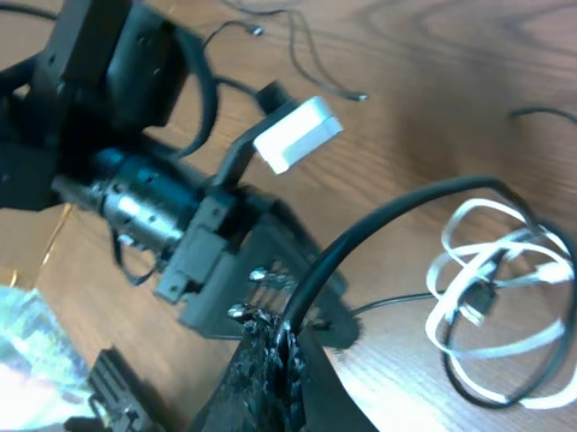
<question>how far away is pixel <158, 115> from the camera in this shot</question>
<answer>219 mm</answer>
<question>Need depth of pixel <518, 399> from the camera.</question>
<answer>341 mm</answer>
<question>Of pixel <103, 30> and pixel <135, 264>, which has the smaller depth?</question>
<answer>pixel <103, 30></answer>
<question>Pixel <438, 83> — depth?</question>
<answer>463 mm</answer>
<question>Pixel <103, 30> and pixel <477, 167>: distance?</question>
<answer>368 mm</answer>
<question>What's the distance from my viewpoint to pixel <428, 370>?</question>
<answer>384 mm</answer>
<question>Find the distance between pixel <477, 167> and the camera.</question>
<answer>413 mm</answer>
